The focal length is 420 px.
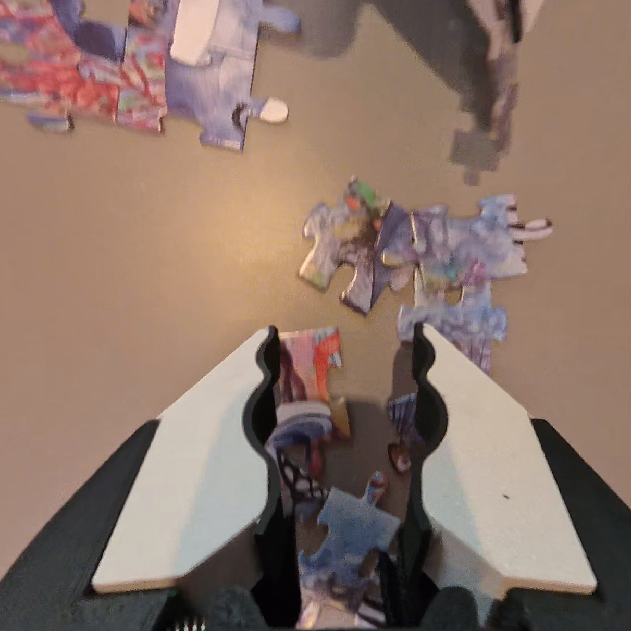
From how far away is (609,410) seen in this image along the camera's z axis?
17.7 centimetres

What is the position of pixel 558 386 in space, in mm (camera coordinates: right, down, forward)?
(109, 33, 177)

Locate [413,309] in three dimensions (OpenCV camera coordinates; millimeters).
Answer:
(42, -1, 177)

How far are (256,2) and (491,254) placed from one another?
5.29 inches

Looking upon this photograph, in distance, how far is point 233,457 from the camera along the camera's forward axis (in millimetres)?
81

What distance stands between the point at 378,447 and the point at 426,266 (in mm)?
79

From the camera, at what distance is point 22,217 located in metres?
0.17

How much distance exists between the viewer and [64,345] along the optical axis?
0.561 feet

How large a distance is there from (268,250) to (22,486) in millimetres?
134

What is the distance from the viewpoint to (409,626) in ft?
0.54

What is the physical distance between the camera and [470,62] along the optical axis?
0.607 feet

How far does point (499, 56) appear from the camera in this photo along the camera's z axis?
0.609 ft

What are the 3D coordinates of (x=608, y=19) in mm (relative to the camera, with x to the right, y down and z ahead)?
(126, -123, 189)

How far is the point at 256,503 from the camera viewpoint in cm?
7.0

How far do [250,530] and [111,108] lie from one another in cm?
17.1

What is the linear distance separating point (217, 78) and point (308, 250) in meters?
0.07

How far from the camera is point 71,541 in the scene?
0.216ft
